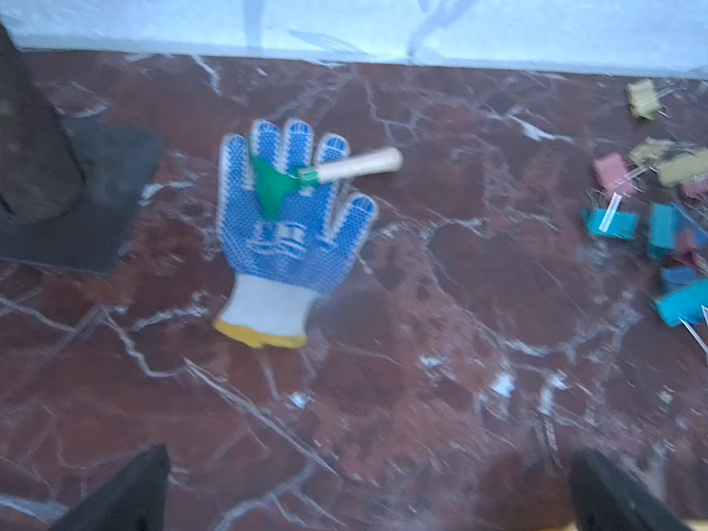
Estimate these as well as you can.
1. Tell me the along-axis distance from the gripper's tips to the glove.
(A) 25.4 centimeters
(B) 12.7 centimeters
A
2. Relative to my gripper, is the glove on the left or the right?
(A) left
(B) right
A
